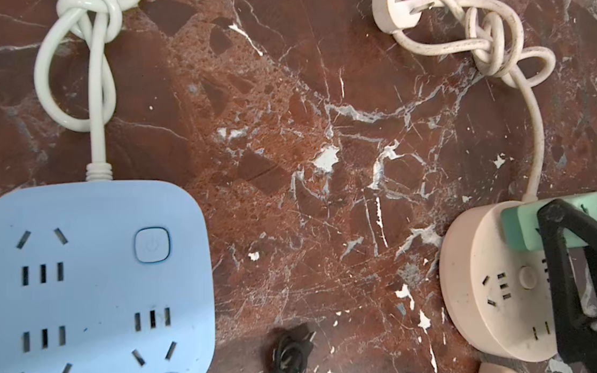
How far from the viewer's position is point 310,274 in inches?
8.85

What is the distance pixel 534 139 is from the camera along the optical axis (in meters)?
0.299

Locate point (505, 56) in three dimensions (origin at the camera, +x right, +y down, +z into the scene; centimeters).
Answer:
(16.5, -9.6, 29.0)

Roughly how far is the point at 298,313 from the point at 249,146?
101 millimetres

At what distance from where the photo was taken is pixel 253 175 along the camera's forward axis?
0.223m

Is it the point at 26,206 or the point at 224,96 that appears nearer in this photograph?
the point at 26,206

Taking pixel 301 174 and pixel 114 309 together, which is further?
pixel 301 174

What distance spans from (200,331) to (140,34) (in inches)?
6.40

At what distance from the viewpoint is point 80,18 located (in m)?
0.190

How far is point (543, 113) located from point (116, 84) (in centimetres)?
35.0

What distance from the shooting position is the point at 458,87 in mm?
298

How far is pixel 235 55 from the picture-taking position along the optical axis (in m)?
0.233

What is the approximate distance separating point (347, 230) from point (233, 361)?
4.03 inches

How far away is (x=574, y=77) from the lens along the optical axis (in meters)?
0.356

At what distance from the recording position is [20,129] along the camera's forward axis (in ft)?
0.601

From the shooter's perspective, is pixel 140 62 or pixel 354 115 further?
pixel 354 115

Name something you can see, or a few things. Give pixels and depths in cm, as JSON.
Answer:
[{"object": "socket", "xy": [499, 295], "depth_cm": 23.3}, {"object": "plug", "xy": [520, 228], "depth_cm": 22.4}]

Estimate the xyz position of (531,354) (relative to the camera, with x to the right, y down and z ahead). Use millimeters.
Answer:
(151, 102, 234)
